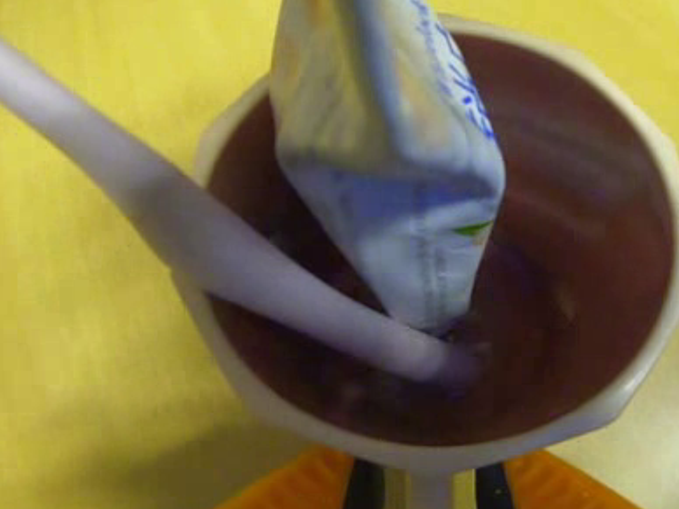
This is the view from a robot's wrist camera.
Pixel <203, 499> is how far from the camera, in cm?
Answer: Approximately 18.6 centimeters
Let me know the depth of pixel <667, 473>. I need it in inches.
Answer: Approximately 6.4 inches
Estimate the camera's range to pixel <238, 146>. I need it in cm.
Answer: Approximately 8.8 centimeters
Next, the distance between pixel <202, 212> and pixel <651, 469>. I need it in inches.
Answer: Approximately 7.2 inches
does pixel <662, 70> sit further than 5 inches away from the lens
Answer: Yes
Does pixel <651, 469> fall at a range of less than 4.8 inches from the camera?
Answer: No
